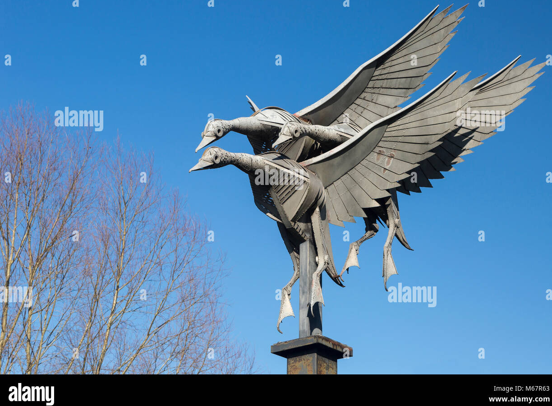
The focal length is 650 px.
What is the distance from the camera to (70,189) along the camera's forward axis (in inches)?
544

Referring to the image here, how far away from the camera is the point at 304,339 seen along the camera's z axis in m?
8.99

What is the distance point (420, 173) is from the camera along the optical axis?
35.6ft

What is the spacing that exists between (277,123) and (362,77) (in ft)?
5.53

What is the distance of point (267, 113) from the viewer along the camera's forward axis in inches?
404

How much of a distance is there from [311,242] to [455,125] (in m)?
2.81

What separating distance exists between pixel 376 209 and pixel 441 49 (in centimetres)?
272

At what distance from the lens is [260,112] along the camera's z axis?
10290 mm

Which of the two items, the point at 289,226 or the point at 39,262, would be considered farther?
the point at 39,262

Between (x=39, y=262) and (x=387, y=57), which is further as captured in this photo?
(x=39, y=262)

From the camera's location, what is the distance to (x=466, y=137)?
34.9 feet

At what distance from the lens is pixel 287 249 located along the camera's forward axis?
10379 millimetres

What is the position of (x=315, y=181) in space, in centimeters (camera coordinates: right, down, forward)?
(60, -33, 985)

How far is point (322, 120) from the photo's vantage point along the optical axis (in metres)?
10.9

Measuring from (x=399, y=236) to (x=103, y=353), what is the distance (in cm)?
649

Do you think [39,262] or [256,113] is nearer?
[256,113]

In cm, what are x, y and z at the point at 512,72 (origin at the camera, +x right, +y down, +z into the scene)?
(386, -213, 1067)

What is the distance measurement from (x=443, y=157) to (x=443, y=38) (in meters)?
1.91

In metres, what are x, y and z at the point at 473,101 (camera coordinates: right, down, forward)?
(3.19, -1.63, 10.52)

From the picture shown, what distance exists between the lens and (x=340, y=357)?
921cm

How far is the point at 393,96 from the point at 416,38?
38.4 inches
